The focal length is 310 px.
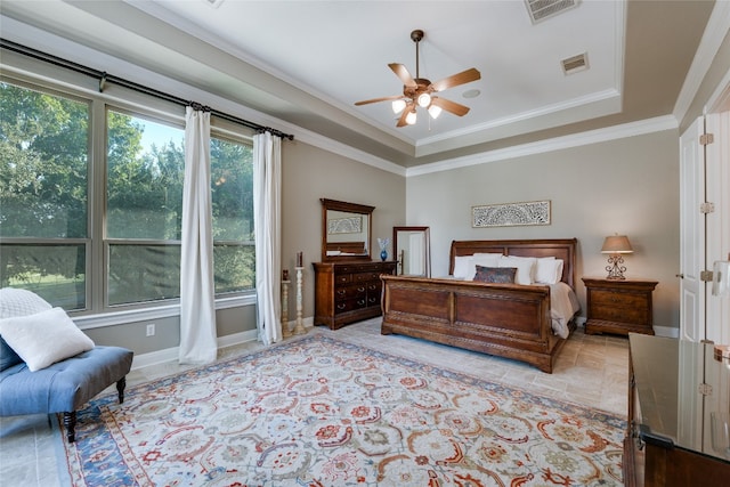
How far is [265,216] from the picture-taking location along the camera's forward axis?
4.03 m

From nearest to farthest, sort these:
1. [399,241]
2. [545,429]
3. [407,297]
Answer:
[545,429] < [407,297] < [399,241]

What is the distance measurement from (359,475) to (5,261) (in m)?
3.18

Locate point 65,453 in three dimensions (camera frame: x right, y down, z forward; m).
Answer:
(-1.76, 1.23, 1.83)

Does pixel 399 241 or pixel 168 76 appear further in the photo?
pixel 399 241

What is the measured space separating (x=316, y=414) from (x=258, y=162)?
304cm

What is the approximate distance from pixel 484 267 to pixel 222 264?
11.5ft

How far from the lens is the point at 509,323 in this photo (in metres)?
3.30

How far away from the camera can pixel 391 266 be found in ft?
18.7

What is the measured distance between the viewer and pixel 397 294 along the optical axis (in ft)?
13.9

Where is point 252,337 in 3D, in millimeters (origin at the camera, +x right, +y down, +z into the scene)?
(-1473, 1226, 4094)

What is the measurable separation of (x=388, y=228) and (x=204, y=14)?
4.42 metres

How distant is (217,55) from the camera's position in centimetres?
307

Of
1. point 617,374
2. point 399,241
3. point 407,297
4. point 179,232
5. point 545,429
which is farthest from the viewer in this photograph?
point 399,241

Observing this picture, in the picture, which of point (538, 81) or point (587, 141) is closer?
point (538, 81)

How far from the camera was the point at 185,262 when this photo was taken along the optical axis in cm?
332

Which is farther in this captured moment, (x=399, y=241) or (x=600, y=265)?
(x=399, y=241)

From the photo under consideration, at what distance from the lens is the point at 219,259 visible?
389 centimetres

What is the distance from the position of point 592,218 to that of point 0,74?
6.75 m

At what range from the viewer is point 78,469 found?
67.1 inches

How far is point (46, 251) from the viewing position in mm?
2695

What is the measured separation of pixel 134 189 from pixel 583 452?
4.28 meters

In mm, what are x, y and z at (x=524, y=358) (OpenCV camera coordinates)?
(1607, 1163, 3154)
